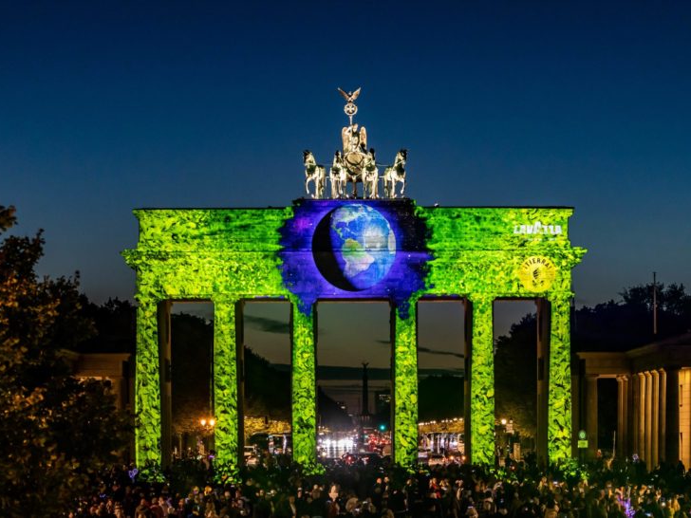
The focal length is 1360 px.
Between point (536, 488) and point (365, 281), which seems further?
point (365, 281)

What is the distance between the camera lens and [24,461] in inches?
1041

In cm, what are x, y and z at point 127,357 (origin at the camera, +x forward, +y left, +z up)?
(6923, 1107, -499)

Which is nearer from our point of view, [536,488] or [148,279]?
[536,488]

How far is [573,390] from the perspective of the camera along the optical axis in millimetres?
69022

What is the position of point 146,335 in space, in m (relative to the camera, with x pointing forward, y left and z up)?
(61.55, 8.99, -3.45)

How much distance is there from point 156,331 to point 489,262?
606 inches

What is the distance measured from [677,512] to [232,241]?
30.2m

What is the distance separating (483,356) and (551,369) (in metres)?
3.15

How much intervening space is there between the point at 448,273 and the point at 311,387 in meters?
8.09

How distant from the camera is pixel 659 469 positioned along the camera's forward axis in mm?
49866

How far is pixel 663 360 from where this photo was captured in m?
64.2

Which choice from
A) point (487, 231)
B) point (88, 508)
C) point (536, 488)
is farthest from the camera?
point (487, 231)

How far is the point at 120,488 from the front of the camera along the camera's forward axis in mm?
43849

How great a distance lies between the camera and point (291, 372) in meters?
62.8

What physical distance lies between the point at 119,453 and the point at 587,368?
40627 mm

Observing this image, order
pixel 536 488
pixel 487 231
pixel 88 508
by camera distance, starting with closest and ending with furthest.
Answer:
pixel 88 508, pixel 536 488, pixel 487 231

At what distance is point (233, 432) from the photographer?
61.5 metres

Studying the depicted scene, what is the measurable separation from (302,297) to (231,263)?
358 centimetres

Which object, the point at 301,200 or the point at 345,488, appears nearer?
the point at 345,488

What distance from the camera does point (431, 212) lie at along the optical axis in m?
61.5

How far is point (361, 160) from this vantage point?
60840 millimetres

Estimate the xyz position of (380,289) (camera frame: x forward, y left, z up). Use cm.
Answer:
(6189, -158, -140)
